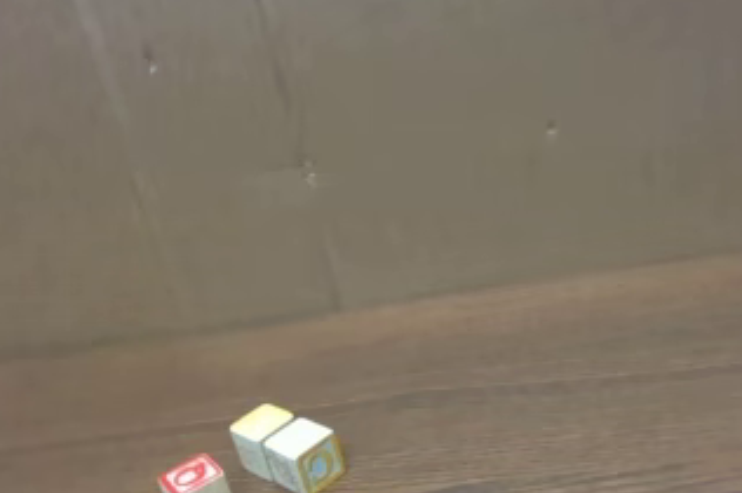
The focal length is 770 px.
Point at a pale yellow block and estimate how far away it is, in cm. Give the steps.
Position in the image: (254, 428)
Endpoints: (247, 465), (267, 405)
Size in pixels = √((267 − 247)² + (465 − 405)²) = 63 px
True size ≈ 3.8 cm
Depth = focal length × true size / size in pixels = 770 × 3.8 / 63 = 46.4 cm
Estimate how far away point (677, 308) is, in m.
0.529
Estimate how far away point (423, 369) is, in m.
0.535
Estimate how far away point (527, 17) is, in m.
0.540
